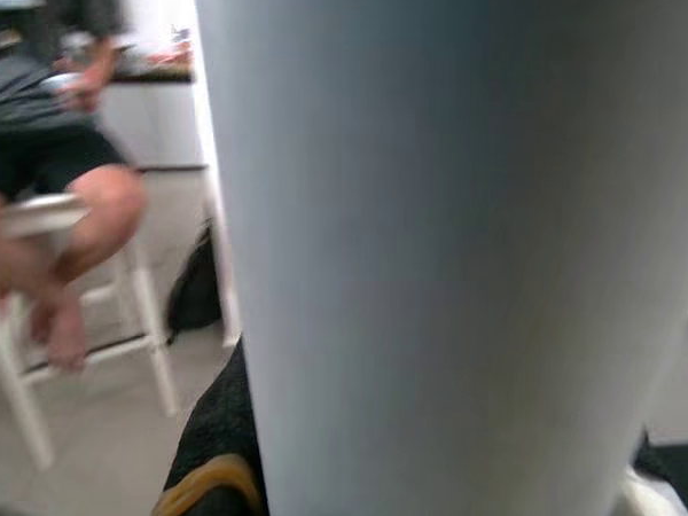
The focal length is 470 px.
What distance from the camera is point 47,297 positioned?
92.1cm

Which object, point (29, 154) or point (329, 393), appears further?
point (29, 154)

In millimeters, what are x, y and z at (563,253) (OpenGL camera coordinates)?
(21, 0, -44)

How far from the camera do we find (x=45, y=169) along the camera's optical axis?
902mm

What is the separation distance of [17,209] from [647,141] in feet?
3.405

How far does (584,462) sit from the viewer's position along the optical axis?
0.190 feet

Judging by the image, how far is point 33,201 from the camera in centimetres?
87.7

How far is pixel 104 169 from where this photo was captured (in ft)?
3.038

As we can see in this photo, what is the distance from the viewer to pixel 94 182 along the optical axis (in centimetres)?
91.6

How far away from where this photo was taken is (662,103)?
1.57 inches

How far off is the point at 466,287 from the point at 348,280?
0.49 inches

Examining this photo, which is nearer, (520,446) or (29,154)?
(520,446)

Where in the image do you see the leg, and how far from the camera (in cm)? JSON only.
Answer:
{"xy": [458, 251], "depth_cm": 4.5}

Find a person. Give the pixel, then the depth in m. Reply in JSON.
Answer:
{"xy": [56, 159], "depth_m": 0.905}

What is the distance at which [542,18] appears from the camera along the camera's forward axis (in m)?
0.037

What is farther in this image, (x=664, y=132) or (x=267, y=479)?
(x=267, y=479)

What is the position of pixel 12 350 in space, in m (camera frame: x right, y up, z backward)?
(-0.701, -0.195, -0.972)
